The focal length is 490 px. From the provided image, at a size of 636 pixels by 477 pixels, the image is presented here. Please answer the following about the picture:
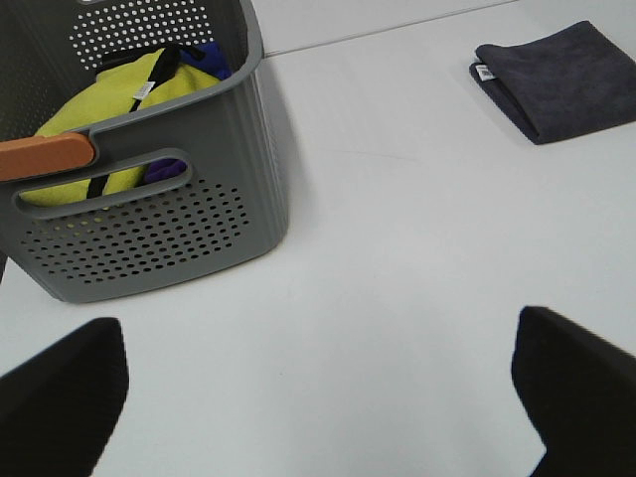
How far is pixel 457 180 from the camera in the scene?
0.481m

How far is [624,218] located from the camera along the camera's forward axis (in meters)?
0.430

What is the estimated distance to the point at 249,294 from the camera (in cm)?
42.3

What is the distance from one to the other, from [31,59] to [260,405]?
0.450 m

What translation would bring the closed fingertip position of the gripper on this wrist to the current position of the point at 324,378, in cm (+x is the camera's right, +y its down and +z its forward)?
(0.6, 8.9, 24.7)

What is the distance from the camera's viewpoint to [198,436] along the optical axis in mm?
351

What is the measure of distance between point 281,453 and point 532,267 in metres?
0.244

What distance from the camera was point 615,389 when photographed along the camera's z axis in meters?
0.085

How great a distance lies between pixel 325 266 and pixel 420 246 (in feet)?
0.283

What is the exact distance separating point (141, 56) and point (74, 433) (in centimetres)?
54.0

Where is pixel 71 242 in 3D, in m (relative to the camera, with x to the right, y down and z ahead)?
(-0.181, 0.019, 0.366)

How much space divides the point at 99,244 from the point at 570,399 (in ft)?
1.146

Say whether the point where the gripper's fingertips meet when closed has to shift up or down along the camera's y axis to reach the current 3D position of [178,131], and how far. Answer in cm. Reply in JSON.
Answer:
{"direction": "up", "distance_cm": 8.5}

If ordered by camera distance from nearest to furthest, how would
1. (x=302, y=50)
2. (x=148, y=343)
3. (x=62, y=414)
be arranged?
1. (x=62, y=414)
2. (x=148, y=343)
3. (x=302, y=50)

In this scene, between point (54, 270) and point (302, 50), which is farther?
point (302, 50)

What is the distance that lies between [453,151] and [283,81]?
0.240 m

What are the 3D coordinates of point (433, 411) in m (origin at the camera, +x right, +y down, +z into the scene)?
(0.081, 0.135, 0.342)

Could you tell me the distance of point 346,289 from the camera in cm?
41.5

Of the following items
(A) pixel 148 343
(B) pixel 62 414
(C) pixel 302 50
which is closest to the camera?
(B) pixel 62 414

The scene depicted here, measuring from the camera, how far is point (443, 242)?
43.3cm

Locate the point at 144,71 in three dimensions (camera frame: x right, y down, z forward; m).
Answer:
(-0.169, -0.144, 0.486)

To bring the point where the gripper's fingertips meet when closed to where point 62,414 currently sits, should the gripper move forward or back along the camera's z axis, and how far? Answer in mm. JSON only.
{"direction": "back", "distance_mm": 28}

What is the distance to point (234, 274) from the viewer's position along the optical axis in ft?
1.439

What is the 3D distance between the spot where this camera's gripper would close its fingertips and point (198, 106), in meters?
0.214

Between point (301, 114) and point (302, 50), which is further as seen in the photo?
point (302, 50)

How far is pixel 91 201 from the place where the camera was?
1.093 feet

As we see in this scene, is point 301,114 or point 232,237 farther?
point 301,114
